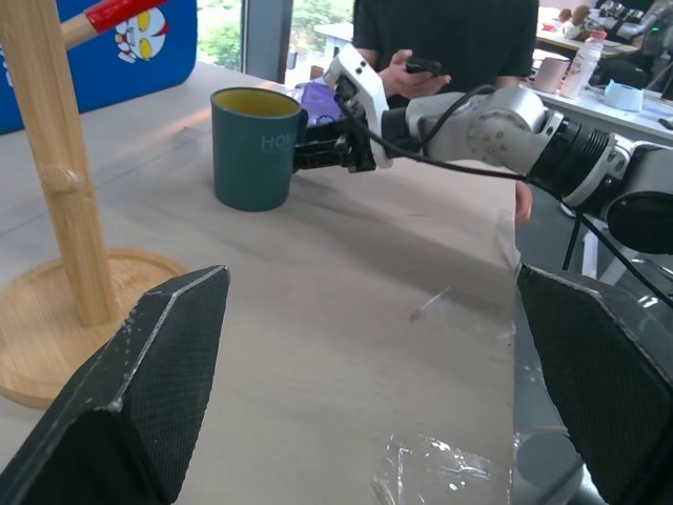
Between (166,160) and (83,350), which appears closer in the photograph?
(83,350)

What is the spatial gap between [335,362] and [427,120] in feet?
0.718

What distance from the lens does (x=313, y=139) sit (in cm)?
39.4

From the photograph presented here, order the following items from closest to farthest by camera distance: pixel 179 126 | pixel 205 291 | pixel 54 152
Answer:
pixel 205 291 < pixel 54 152 < pixel 179 126

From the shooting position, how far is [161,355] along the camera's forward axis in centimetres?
6.6

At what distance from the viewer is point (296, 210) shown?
0.393 meters

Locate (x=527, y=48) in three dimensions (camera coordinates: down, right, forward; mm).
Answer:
(-458, 426, 912)

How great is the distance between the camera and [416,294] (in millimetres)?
327

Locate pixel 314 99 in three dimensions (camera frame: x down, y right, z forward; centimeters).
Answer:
(-18.2, -2.4, 48.5)

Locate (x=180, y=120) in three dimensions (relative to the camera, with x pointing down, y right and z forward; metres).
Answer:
(-0.165, -0.189, 0.507)

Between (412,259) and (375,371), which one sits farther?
(412,259)

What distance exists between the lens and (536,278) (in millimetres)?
94

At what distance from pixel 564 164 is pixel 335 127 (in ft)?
0.637

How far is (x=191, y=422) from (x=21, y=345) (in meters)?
0.204

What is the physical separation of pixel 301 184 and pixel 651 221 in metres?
0.302

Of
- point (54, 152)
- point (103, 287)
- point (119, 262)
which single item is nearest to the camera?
point (54, 152)

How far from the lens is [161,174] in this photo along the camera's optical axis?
403 millimetres

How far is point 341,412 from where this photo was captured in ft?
0.764

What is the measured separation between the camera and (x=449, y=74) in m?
0.915

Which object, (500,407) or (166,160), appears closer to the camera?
(500,407)

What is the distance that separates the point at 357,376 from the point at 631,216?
0.786ft

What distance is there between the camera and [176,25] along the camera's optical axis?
52.8 cm

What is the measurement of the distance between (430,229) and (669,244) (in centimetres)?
18.7
